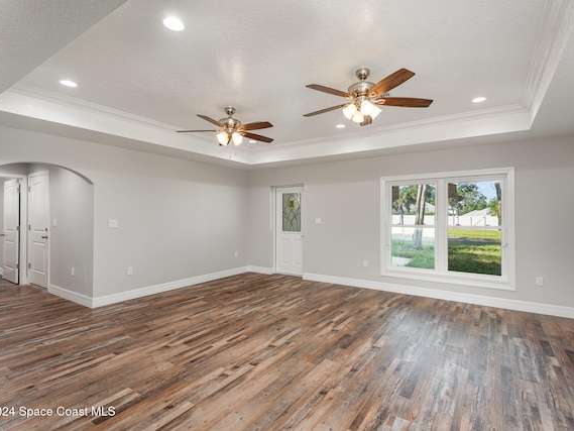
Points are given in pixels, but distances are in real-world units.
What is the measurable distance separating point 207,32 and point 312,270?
4847 mm

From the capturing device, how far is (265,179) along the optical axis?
6.98m

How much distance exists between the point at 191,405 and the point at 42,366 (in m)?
1.64

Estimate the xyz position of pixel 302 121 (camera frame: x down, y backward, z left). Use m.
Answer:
(-1.41, -4.40, -0.23)

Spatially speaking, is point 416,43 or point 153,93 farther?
point 153,93

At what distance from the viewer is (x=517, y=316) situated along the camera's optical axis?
3.91 m

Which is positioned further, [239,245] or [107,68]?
[239,245]

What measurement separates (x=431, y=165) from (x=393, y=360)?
339cm

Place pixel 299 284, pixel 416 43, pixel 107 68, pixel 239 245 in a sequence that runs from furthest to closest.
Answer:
pixel 239 245
pixel 299 284
pixel 107 68
pixel 416 43

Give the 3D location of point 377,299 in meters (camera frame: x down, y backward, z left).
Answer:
(1.38, -4.78, -1.51)

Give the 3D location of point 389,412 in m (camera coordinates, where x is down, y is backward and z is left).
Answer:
(1.38, -2.03, -0.73)

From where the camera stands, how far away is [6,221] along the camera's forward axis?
648cm

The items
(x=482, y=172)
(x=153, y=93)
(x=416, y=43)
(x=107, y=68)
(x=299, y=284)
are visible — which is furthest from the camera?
(x=299, y=284)

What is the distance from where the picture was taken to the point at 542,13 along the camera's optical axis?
6.41 ft

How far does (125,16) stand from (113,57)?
673 millimetres

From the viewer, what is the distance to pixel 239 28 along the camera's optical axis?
2252 mm

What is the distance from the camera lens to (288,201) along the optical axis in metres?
6.96

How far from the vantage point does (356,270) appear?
5667 millimetres

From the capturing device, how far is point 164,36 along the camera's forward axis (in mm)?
2359

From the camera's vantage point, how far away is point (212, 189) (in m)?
6.40

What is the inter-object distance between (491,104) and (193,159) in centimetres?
497

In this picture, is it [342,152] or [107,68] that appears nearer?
[107,68]

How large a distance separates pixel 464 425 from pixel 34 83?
4894mm
